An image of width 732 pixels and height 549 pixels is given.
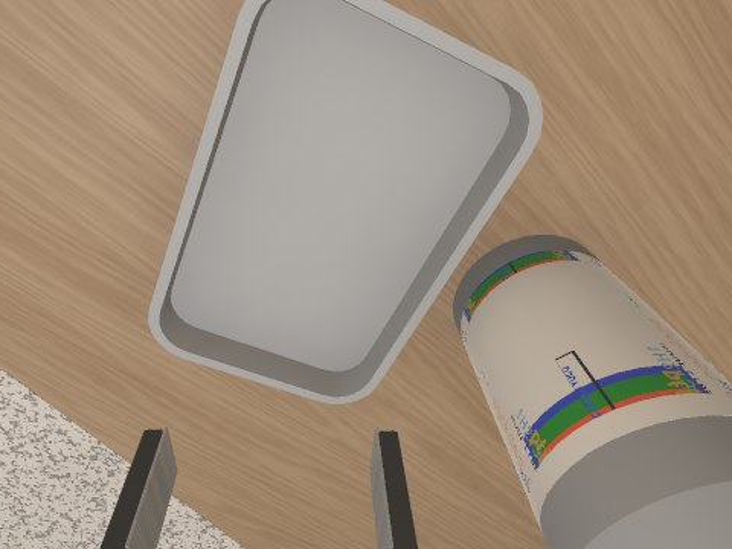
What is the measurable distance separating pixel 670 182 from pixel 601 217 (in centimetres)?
2.9

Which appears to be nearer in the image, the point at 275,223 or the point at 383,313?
the point at 275,223

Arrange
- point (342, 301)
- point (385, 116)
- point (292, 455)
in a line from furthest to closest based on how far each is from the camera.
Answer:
point (292, 455), point (342, 301), point (385, 116)

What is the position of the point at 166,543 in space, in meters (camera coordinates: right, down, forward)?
(-0.138, 0.186, 0.313)

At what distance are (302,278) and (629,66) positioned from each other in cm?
15.1

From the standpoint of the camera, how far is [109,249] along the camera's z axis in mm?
200

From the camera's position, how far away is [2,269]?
20.0 cm

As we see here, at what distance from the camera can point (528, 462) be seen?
0.489 feet

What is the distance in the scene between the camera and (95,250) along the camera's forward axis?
20.0 cm

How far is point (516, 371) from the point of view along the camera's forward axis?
0.166m

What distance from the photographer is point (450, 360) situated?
249 millimetres

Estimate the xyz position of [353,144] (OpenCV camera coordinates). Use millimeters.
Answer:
(-6, -51, 184)

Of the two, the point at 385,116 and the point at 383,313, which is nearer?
the point at 385,116

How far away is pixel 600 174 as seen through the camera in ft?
0.668

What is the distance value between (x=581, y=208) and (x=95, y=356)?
0.792ft

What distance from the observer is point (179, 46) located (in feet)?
0.536

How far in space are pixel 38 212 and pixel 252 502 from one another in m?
0.215
